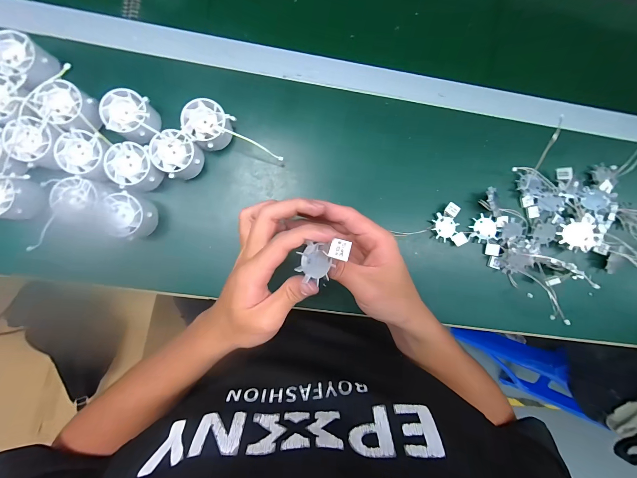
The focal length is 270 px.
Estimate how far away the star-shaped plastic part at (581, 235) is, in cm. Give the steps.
Edges: (557, 234), (599, 234)
Real span ≈ 5.6 cm
Span in the image = 599 - 557 = 42 px
Depth = focal length * real span / span in the image = 270 * 5.6 / 42 = 36.0 cm
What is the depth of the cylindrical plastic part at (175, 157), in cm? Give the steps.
Edges: (148, 153), (204, 153)
Real span ≈ 6.7 cm
Span in the image = 204 - 148 = 56 px
Depth = focal length * real span / span in the image = 270 * 6.7 / 56 = 32.3 cm
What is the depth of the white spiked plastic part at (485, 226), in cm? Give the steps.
Edges: (468, 227), (498, 227)
Real span ≈ 4.1 cm
Span in the image = 498 - 468 = 30 px
Depth = focal length * real span / span in the image = 270 * 4.1 / 30 = 36.9 cm
